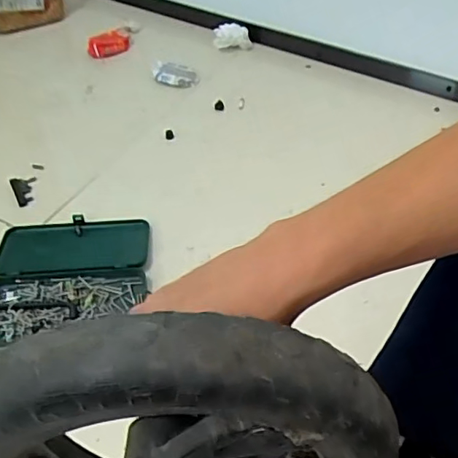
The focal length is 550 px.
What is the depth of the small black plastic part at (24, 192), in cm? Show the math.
Edge pixels: (22, 178), (22, 207)
Actual size ≈ 5.3 cm
Apparent size = 207 - 178 = 29 px
Depth = focal length · actual size / apparent size = 550 · 5.3 / 29 = 100.5 cm
